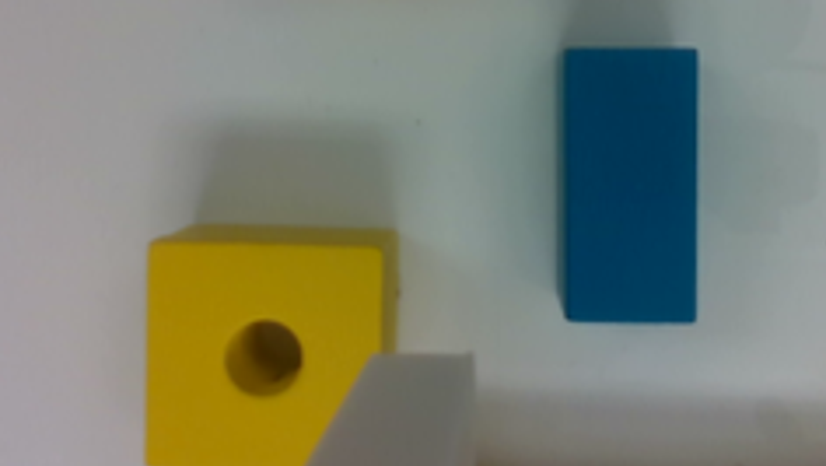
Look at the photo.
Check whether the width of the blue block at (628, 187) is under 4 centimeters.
yes
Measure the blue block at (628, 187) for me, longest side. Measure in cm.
5.8 centimeters
